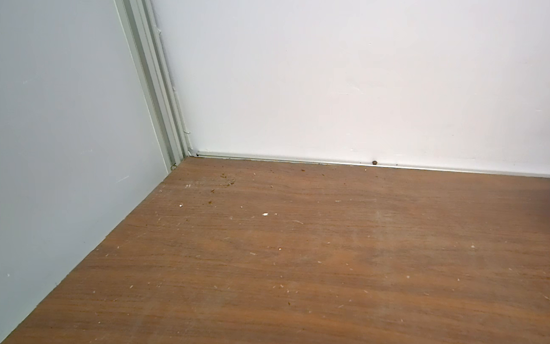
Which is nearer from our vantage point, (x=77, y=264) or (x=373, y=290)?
(x=373, y=290)

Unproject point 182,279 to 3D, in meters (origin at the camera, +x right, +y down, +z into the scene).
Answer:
(-0.083, 0.094, 0.275)

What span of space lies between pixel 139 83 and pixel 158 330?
31.9cm

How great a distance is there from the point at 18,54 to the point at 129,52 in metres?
0.135

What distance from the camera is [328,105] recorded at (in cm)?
46.4

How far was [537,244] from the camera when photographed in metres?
0.258

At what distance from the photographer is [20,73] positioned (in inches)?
11.77

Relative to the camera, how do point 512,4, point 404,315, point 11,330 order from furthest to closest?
point 512,4 > point 11,330 > point 404,315

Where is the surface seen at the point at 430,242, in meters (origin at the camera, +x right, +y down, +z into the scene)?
(0.167, 0.070, 0.277)

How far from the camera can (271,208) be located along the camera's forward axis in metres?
0.355

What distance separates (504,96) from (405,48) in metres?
0.171

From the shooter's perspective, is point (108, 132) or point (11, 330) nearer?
point (11, 330)

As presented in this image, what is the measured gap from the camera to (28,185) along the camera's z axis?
0.304 m

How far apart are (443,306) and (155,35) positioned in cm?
47.8

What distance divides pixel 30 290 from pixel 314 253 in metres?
0.265

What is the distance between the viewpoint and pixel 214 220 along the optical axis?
0.345 m

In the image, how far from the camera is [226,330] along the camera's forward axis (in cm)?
22.2

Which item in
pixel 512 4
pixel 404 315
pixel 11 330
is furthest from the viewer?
pixel 512 4

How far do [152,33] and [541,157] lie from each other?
624 millimetres

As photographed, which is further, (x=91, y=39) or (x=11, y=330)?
(x=91, y=39)

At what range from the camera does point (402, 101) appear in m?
0.435

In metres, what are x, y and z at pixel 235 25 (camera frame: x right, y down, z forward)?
(-0.052, -0.199, 0.452)

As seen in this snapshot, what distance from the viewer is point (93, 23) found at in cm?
37.3
